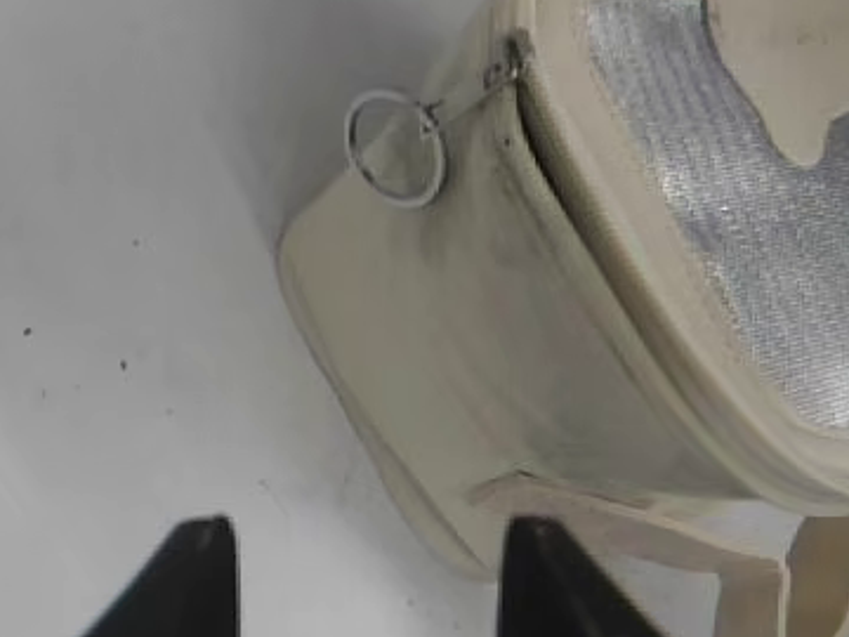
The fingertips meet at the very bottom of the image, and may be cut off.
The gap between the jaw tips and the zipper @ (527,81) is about 6 in.
